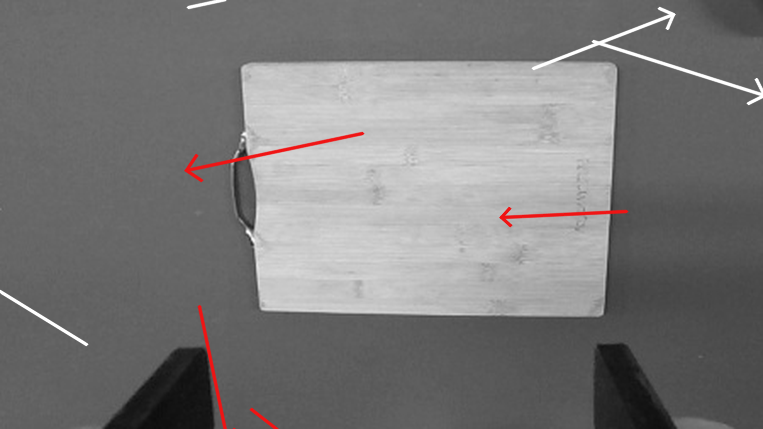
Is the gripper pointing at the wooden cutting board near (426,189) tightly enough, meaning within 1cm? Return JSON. {"estimate": false}
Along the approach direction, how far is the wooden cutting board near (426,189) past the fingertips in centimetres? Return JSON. {"estimate_cm": 43.8}
